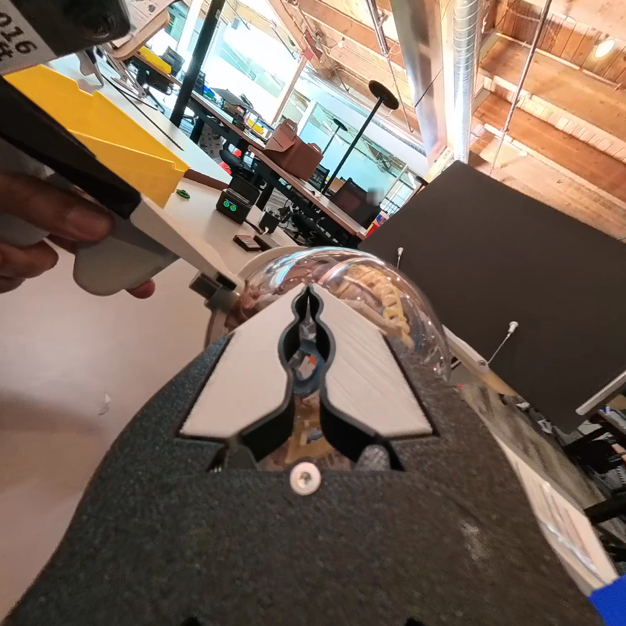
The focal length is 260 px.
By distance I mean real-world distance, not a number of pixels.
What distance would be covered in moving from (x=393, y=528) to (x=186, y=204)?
0.656 metres

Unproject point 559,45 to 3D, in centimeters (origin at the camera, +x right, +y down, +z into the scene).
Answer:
(276.1, -299.8, 294.0)

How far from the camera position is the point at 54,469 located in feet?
0.519

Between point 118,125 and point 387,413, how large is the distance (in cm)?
60.9

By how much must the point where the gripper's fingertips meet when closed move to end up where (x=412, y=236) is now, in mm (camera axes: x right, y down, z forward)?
(204, -143, 387)

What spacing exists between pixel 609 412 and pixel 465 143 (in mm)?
4578

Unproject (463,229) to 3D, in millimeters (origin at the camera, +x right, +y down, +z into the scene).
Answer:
(293, -162, 510)

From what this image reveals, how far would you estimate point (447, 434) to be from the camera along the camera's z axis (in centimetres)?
6.5

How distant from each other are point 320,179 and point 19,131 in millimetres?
4332

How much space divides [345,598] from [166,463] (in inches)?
1.69

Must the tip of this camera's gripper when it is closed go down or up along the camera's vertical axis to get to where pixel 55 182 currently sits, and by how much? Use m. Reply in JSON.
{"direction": "up", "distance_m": 0.049}

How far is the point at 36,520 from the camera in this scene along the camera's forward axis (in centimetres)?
14.0

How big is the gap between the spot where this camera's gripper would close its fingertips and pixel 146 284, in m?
0.126

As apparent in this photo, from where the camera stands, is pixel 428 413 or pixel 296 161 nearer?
pixel 428 413

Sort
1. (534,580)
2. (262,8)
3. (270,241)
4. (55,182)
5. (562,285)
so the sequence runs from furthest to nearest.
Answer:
1. (262,8)
2. (270,241)
3. (562,285)
4. (55,182)
5. (534,580)

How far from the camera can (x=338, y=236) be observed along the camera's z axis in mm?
2019

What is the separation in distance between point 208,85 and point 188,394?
5971mm

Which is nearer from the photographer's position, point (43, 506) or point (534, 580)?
point (534, 580)

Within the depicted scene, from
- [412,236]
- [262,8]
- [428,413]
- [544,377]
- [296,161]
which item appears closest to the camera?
[428,413]

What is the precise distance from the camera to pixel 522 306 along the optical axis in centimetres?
44.1

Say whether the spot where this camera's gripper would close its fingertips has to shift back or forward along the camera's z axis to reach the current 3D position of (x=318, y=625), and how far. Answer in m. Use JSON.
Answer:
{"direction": "back", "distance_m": 0.116}

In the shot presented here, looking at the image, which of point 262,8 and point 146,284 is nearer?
point 146,284

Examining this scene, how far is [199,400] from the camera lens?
72 millimetres

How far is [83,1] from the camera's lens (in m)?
0.132

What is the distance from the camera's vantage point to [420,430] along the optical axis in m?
0.065

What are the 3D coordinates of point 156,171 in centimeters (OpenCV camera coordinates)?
(-22.9, -20.7, 38.3)

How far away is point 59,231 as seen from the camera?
0.128m
